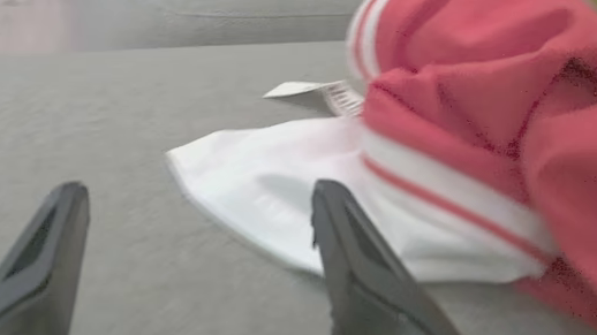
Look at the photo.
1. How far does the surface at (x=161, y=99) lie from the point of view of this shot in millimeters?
273 millimeters.
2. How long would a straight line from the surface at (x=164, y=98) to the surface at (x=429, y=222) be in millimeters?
146 millimeters.
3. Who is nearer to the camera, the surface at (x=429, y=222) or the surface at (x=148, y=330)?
The surface at (x=148, y=330).
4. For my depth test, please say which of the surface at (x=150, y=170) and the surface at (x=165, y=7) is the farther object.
The surface at (x=165, y=7).
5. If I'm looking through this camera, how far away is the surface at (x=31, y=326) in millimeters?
73 millimeters.
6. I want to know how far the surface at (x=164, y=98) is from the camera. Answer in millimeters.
273 millimeters.
